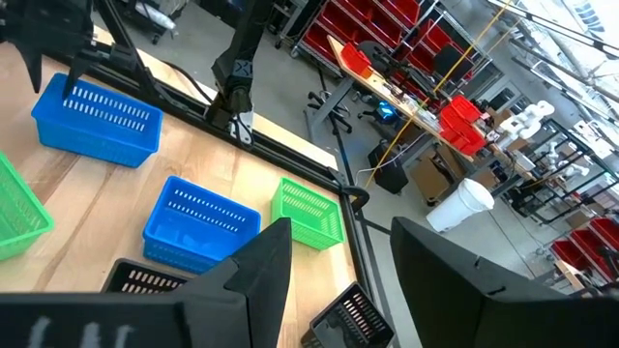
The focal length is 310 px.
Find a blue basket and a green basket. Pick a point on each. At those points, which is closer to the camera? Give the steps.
Blue basket: pixel (100, 125), depth ≈ 50.6 cm
Green basket: pixel (312, 212), depth ≈ 67.3 cm
Comparison: 50.6 < 67.3
Closer: blue basket
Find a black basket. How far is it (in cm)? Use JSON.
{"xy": [349, 325], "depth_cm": 53.4}
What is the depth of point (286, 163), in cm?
73.6
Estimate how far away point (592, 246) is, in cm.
341.4
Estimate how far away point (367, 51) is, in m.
2.901
